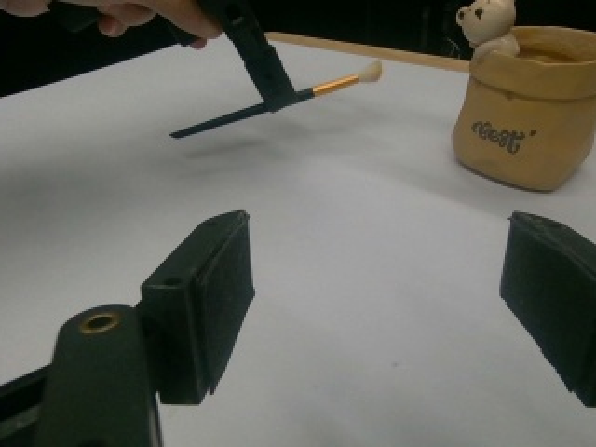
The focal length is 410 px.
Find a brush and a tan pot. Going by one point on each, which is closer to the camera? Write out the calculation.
Brush: at (336, 84), depth: about 31.3 cm
Tan pot: at (539, 90), depth: about 20.7 cm
Compare the depths: 20.7 < 31.3
Closer: tan pot
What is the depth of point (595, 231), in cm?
21.3
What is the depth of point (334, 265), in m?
0.209
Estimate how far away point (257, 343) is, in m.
0.175
